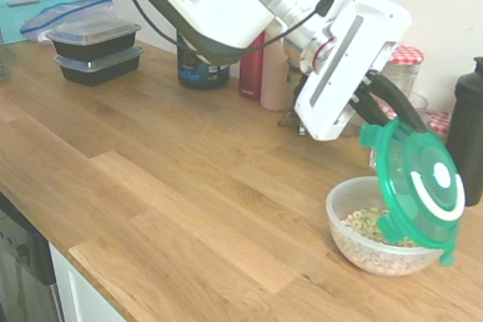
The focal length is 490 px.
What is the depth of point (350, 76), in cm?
61.5
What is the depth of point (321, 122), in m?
0.663
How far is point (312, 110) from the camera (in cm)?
67.5
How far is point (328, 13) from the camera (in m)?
0.614
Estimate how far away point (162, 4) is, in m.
0.554
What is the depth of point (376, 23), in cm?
57.5
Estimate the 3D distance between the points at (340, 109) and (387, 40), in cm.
10.2
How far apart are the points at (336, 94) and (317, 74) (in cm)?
4.3
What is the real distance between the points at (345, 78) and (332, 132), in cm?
8.4
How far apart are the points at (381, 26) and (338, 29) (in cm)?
6.2
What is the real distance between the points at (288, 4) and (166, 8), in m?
0.180
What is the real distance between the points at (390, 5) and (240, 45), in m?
0.191
